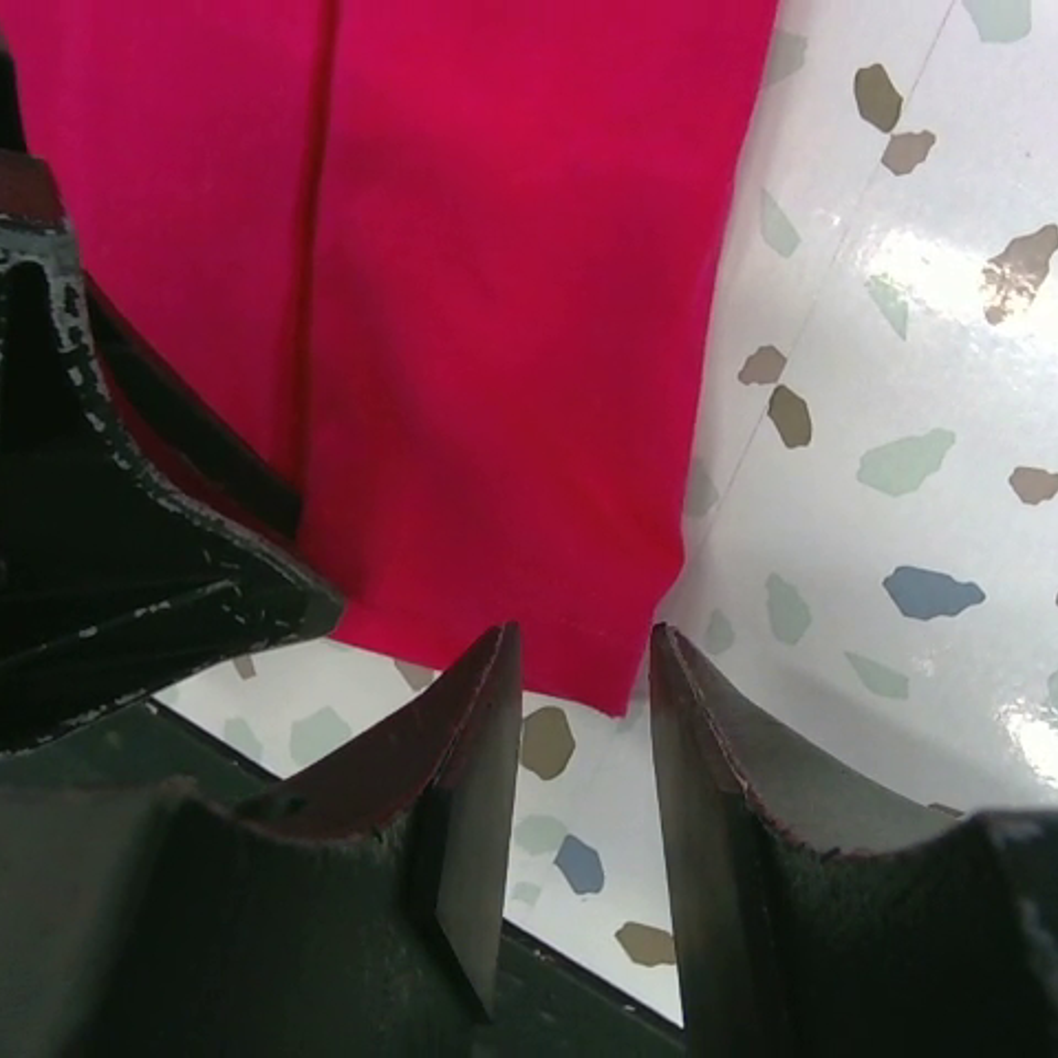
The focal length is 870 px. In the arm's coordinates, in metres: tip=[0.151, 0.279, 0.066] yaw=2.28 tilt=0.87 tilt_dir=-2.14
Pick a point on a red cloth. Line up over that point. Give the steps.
Red cloth: pixel (516, 203)
Going straight down, the gripper lands at: (657, 609)
Error right in the image: about -0.032 m
Error up in the image: about 0.092 m
Image right, in the arm's axes = (cos(yaw), sin(yaw)) = (cos(2.28), sin(2.28)) = (-0.651, 0.759)
Image up, in the arm's axes = (-sin(yaw), cos(yaw)) = (-0.759, -0.651)
Move = error right * image right + error up * image up = -0.032 * (-0.651, 0.759) + 0.092 * (-0.759, -0.651) = (-0.049, -0.084) m
Target = tip + move = (0.151, 0.279) + (-0.049, -0.084) = (0.102, 0.195) m
Length of the move = sqrt((-0.049)^2 + (-0.084)^2) = 0.097 m
Lined up before moving (within 0.02 m)? 0.097 >= 0.02, so no
